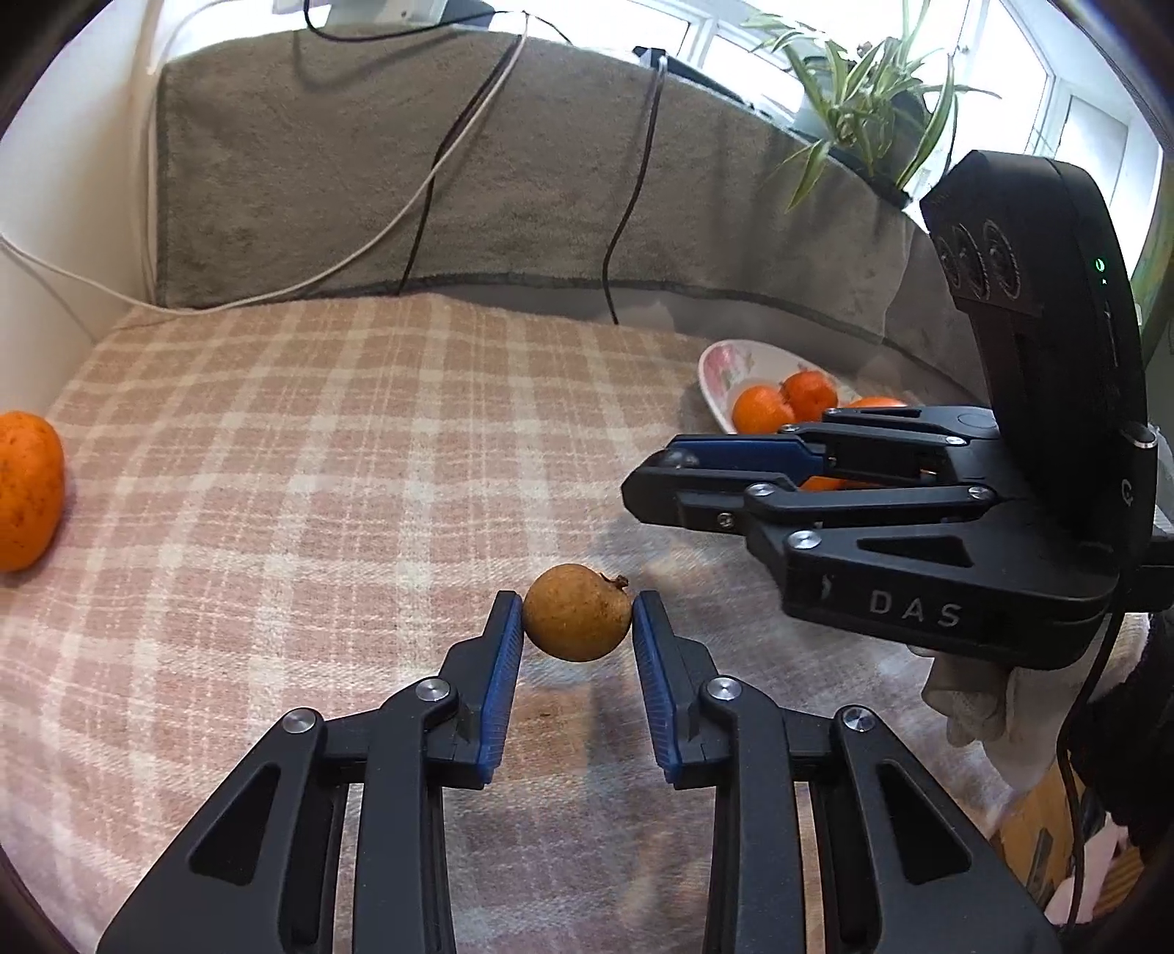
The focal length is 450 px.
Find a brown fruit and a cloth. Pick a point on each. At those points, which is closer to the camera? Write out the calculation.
Brown fruit: at (577, 614), depth: about 10.9 cm
Cloth: at (307, 494), depth: about 15.3 cm
Depths: 10.9 < 15.3
Answer: brown fruit
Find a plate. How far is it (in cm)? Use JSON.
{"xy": [731, 365], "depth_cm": 26.6}
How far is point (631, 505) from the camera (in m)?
0.147
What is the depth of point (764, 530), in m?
0.102
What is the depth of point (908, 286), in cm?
35.7
